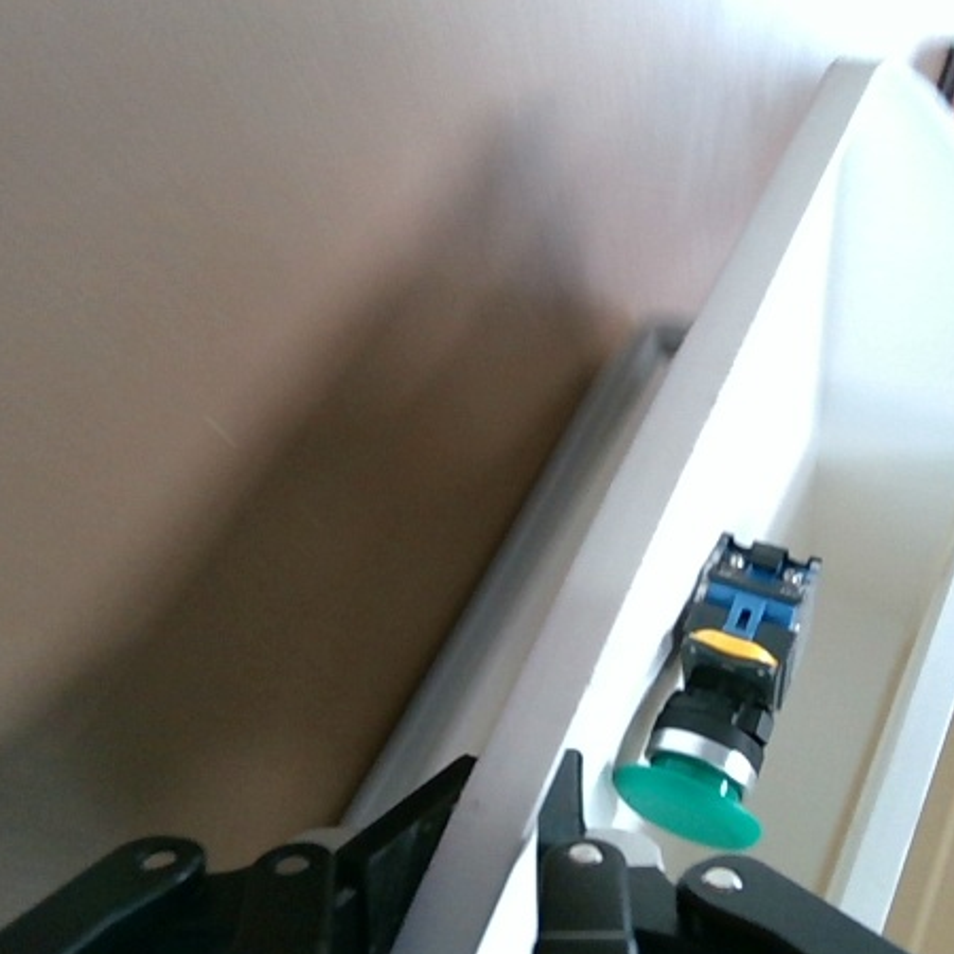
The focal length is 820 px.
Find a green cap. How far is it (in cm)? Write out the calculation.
Position in the image: (685, 796)
Endpoints: (625, 766), (759, 833)
Apparent span = sqrt((759 - 625)^2 + (833 - 766)^2) = 150 px
Actual span: about 3.7 cm
Depth = focal length * actual span / apparent span = 820 * 3.7 / 150 = 20.2 cm
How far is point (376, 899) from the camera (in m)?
0.11
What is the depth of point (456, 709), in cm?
26.9
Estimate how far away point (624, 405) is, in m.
0.32
